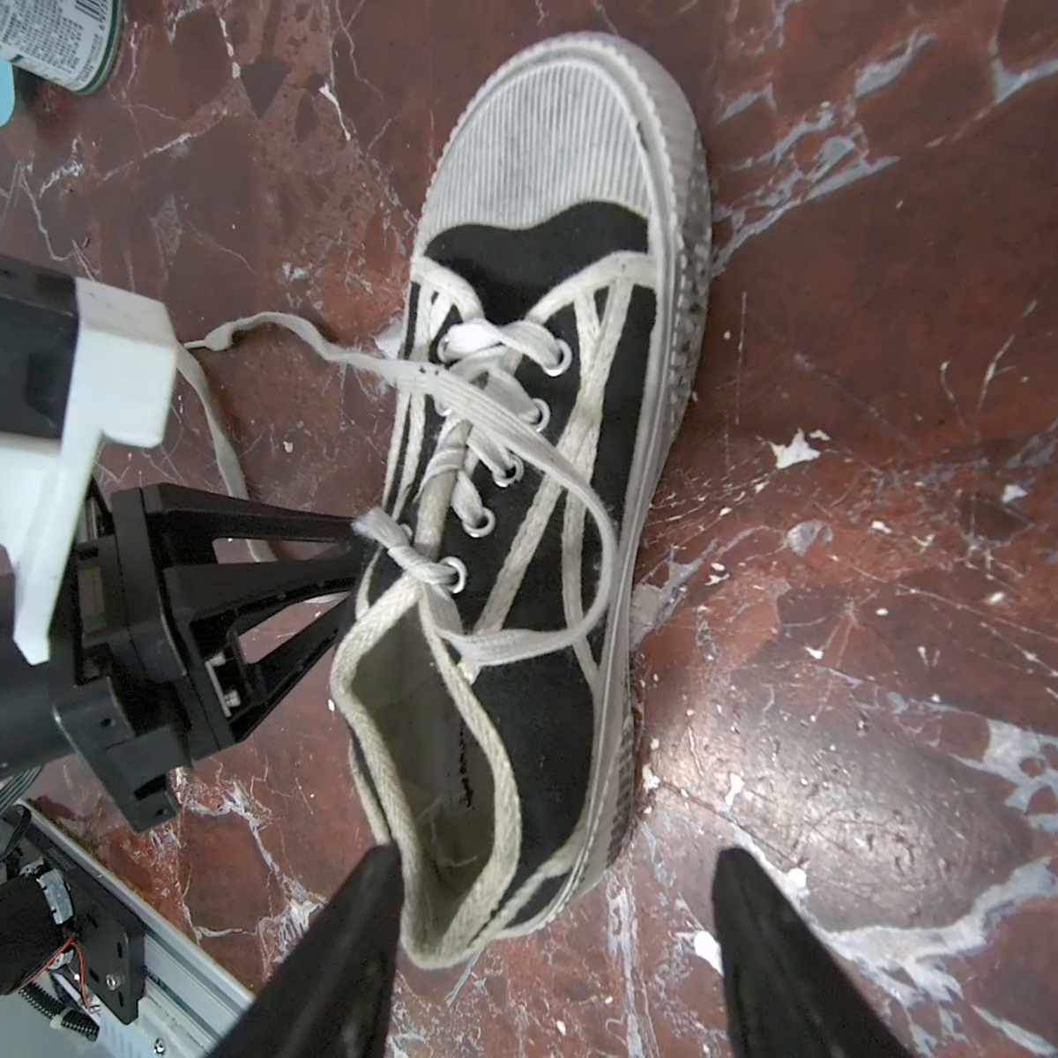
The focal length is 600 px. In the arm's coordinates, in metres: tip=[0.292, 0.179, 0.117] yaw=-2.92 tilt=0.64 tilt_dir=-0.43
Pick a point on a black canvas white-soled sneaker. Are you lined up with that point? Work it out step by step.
Black canvas white-soled sneaker: pixel (539, 372)
Where the gripper would land if it went straight down: (720, 674)
Gap right in the picture ≈ -0.036 m
Gap up in the picture ≈ 0.084 m
Picture right, in the arm's axes = (cos(yaw), sin(yaw)) = (cos(-2.92), sin(-2.92)) = (-0.976, -0.220)
Picture up, in the arm's axes = (-sin(yaw), cos(yaw)) = (0.220, -0.976)
Move = gap right * picture right + gap up * picture up = -0.036 * (-0.976, -0.220) + 0.084 * (0.220, -0.976) = (0.054, -0.074) m
New position = tip + move = (0.292, 0.179) + (0.054, -0.074) = (0.346, 0.105) m
Distance to move = sqrt(0.054^2 + (-0.074)^2) = 0.092 m
Lined up (within 0.02 m)? 0.092 >= 0.02, so no
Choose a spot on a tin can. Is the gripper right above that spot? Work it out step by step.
Tin can: pixel (56, 38)
Where the gripper would land if it went straight down: (720, 674)
Gap right in the picture ≈ -0.323 m
Gap up in the picture ≈ 0.260 m
Picture right, in the arm's axes = (cos(yaw), sin(yaw)) = (cos(-2.92), sin(-2.92)) = (-0.976, -0.220)
Picture up, in the arm's axes = (-sin(yaw), cos(yaw)) = (0.220, -0.976)
Move = gap right * picture right + gap up * picture up = -0.323 * (-0.976, -0.220) + 0.260 * (0.220, -0.976) = (0.372, -0.183) m
New position = tip + move = (0.292, 0.179) + (0.372, -0.183) = (0.664, -0.004) m
Distance to move = sqrt(0.372^2 + (-0.183)^2) = 0.415 m
Lined up (within 0.02 m)? 0.415 >= 0.02, so no
